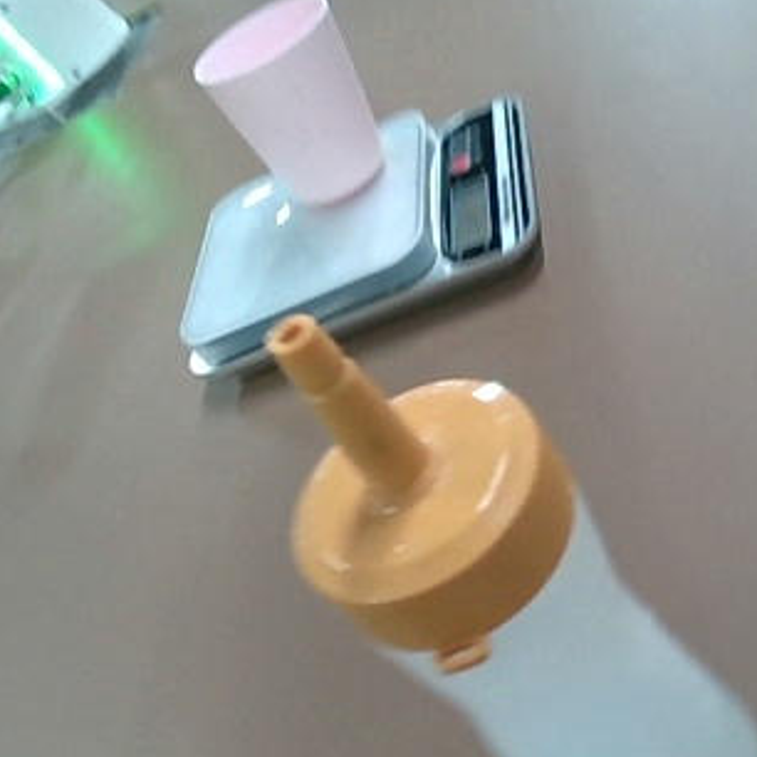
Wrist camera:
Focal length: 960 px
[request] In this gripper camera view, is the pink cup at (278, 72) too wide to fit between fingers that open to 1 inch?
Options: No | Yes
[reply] Yes
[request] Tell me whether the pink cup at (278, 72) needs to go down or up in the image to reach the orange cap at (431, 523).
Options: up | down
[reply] down
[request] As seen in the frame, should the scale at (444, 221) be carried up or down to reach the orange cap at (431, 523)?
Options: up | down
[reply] down
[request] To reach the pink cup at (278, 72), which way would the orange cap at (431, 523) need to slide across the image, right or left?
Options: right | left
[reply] left
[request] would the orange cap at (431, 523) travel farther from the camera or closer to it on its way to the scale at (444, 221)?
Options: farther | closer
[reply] farther
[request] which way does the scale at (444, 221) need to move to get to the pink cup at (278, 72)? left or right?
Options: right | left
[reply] left
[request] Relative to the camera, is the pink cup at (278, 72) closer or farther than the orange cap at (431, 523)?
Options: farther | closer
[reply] farther
